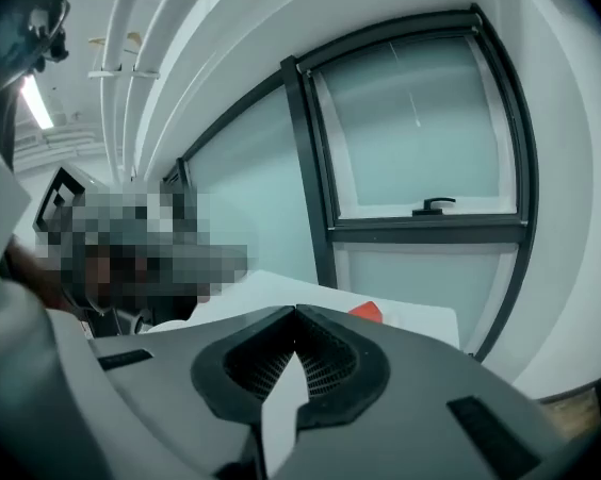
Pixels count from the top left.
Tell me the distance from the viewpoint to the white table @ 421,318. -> 35.3 centimetres
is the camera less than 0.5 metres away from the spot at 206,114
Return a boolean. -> false
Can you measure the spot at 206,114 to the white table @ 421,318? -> 156.1 centimetres
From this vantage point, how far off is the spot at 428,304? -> 66.3 centimetres
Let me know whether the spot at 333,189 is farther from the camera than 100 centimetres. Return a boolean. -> false
